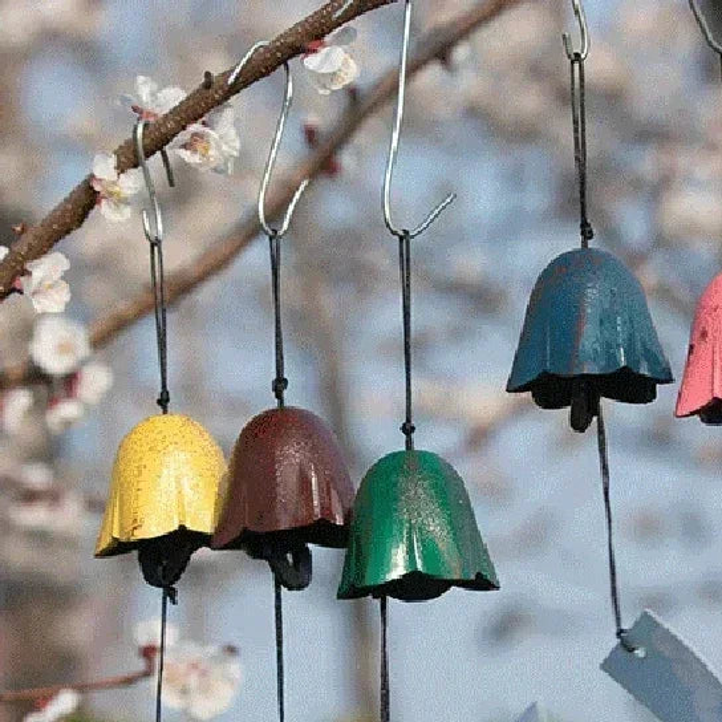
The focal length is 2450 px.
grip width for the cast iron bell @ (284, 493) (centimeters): 3.7
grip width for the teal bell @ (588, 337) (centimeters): 5.2
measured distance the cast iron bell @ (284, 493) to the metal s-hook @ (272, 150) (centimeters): 10.3
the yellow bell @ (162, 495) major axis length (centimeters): 4.9
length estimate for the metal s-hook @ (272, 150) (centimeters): 5.8
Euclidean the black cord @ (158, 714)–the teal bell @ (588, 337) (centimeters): 17.2
